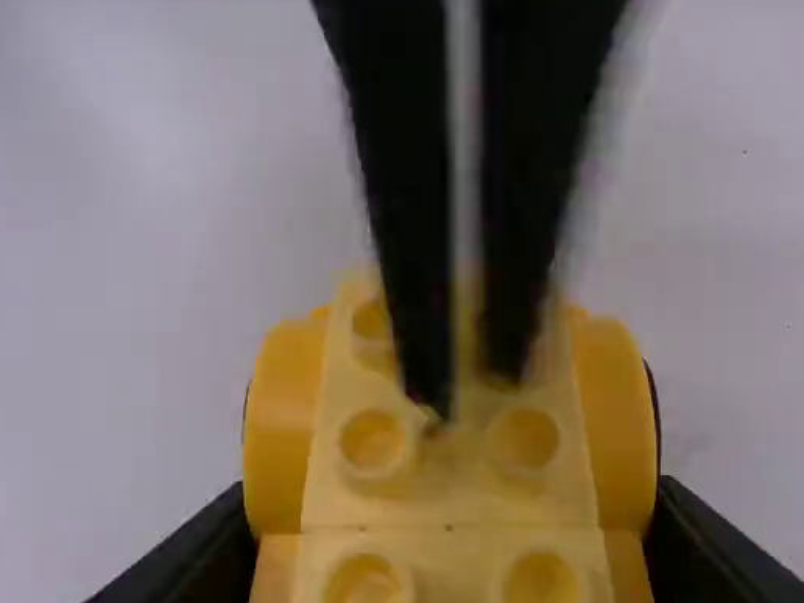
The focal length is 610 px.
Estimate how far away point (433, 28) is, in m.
0.044
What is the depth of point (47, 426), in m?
0.116
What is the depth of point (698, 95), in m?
0.190
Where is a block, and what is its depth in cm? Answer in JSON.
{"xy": [440, 592], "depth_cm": 6.1}
